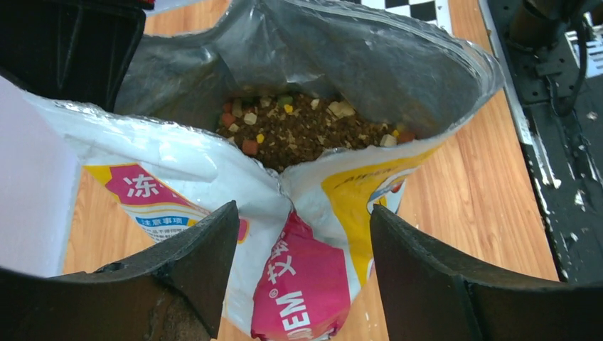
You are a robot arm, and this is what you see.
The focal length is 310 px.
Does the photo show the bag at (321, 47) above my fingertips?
Yes.
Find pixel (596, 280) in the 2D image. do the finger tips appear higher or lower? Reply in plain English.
The finger tips are higher in the 2D image.
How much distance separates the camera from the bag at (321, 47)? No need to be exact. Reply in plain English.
Estimated at 216 mm.
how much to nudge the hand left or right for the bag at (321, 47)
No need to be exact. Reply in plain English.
11 mm right or so.
